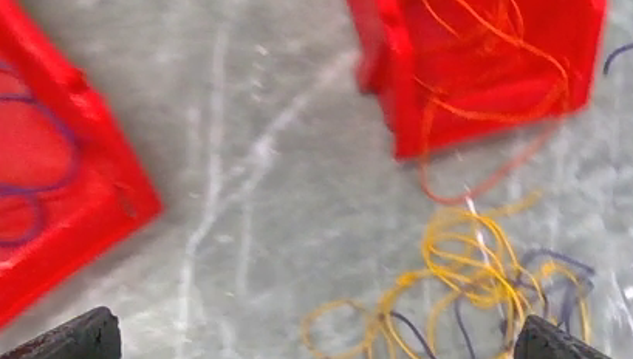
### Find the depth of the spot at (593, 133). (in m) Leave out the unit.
0.416

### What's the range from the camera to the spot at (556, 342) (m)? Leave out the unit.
0.118

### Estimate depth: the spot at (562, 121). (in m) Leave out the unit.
0.416

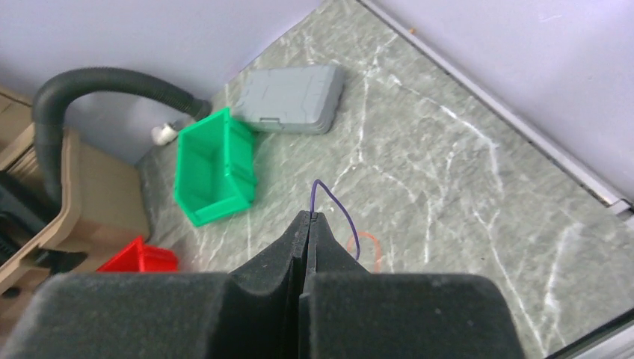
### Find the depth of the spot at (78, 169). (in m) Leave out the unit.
0.573

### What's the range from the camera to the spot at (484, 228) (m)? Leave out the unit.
0.389

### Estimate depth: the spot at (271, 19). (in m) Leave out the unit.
0.681

